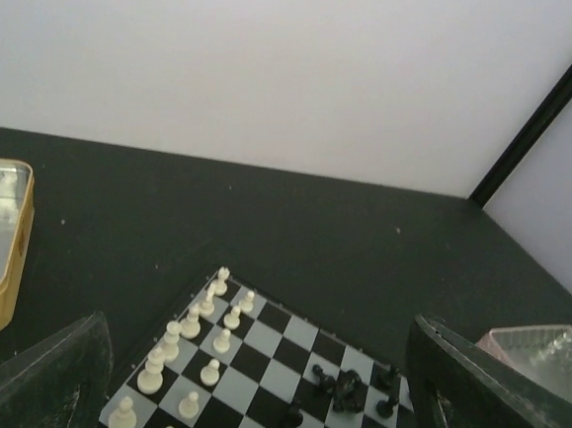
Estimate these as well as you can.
For the jaws to reach the board @ (277, 346), they need to travel 1.6 centimeters right, 21.7 centimeters down and 21.1 centimeters forward.
